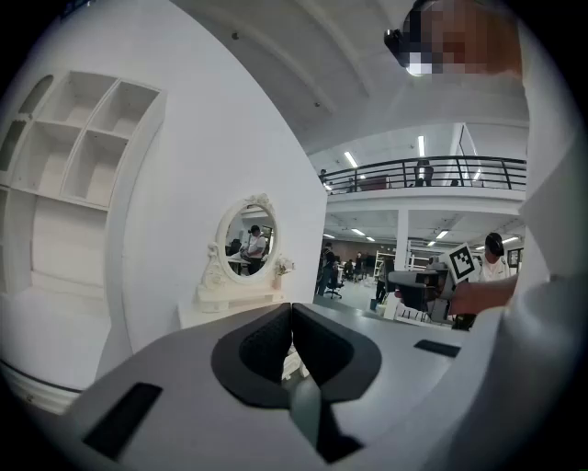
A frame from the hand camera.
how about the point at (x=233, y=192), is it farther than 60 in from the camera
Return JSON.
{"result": false}
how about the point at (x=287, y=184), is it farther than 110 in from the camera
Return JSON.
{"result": false}
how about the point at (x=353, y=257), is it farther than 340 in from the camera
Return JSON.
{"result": false}
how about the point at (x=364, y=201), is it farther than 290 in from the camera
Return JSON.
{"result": false}
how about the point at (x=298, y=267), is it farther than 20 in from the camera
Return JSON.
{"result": true}
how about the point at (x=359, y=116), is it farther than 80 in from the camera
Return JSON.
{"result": true}
